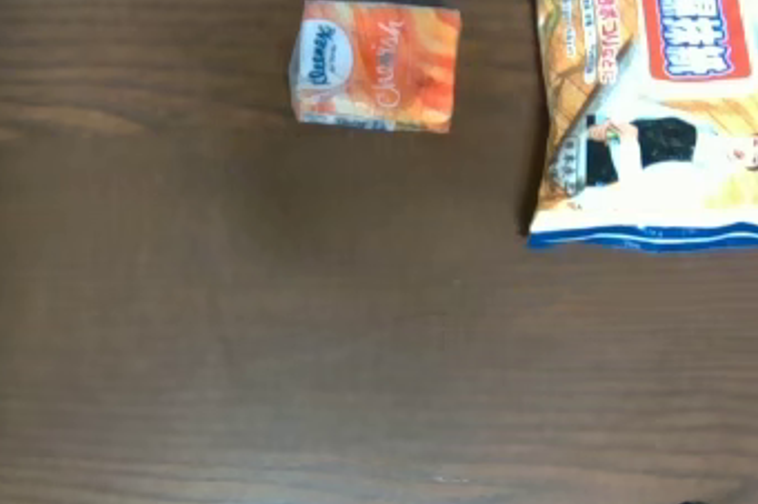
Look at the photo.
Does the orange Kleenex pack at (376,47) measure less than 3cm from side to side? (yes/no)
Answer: no
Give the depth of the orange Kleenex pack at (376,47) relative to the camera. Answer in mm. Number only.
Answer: 325
